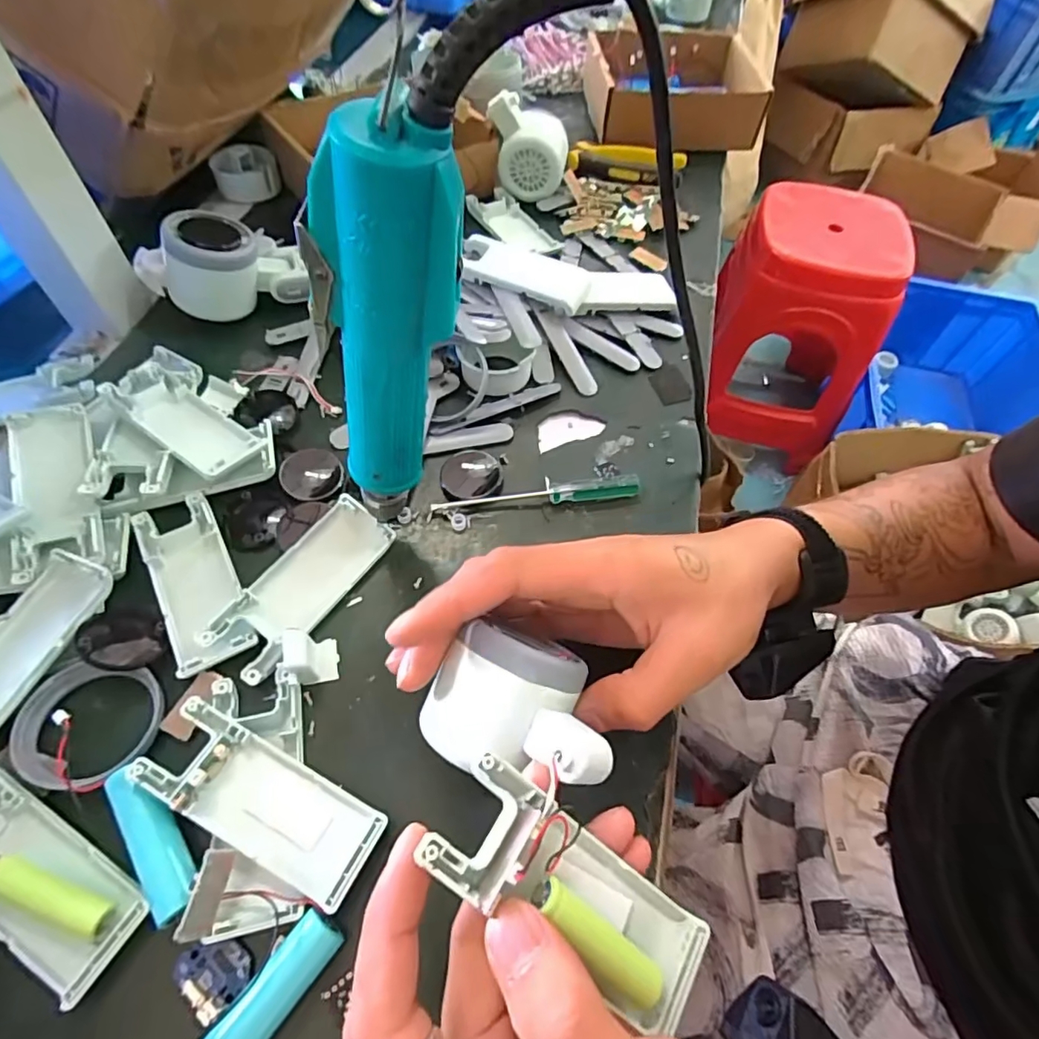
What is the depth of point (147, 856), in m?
0.234
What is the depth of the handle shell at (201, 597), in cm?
30.6
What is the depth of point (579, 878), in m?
0.182
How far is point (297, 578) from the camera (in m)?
0.299
